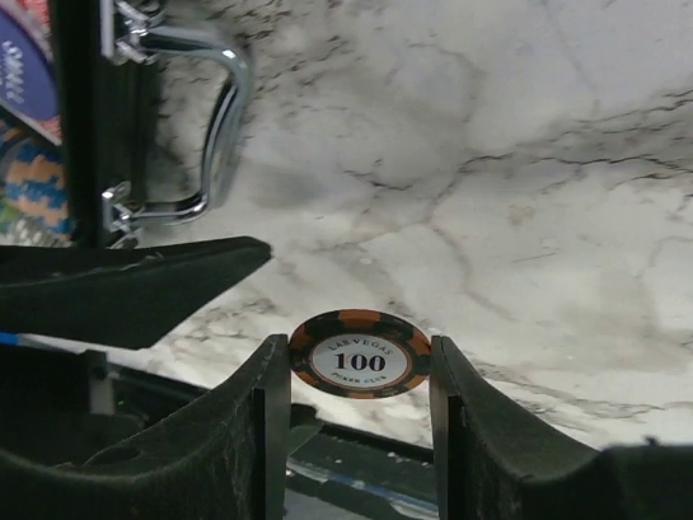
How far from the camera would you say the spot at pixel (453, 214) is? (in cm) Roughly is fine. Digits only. 20
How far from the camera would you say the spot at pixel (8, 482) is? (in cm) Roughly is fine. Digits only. 4
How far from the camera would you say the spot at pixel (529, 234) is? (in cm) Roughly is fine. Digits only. 19
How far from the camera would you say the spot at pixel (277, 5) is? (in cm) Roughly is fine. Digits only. 18
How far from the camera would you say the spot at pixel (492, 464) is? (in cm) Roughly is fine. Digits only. 6
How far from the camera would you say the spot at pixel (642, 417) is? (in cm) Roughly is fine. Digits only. 22
